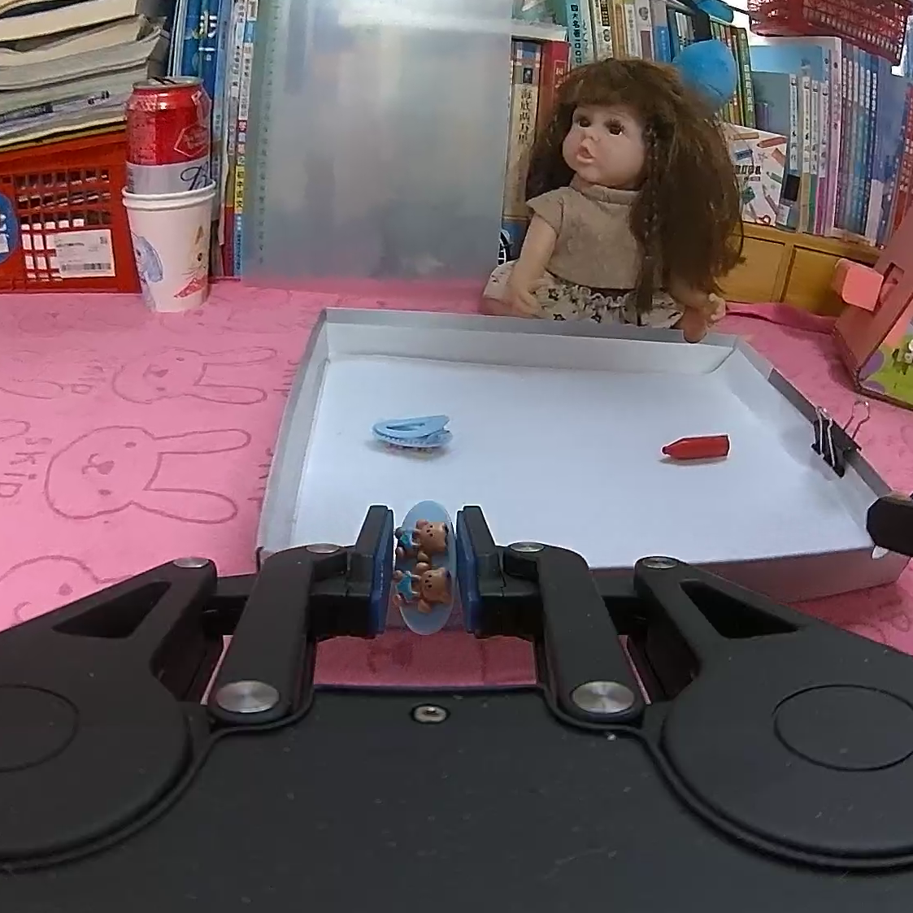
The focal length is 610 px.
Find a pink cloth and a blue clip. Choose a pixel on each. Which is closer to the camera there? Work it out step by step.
Pink cloth: pixel (9, 458), depth ~ 26.7 cm
Blue clip: pixel (420, 432), depth ~ 30.6 cm
Compare the depths: 26.7 < 30.6
Answer: pink cloth
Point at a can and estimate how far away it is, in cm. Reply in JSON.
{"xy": [167, 113], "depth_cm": 38.2}
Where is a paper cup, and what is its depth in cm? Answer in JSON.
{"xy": [167, 227], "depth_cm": 42.5}
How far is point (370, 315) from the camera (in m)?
0.40
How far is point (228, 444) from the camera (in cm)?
30.4
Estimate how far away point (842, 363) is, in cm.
47.8
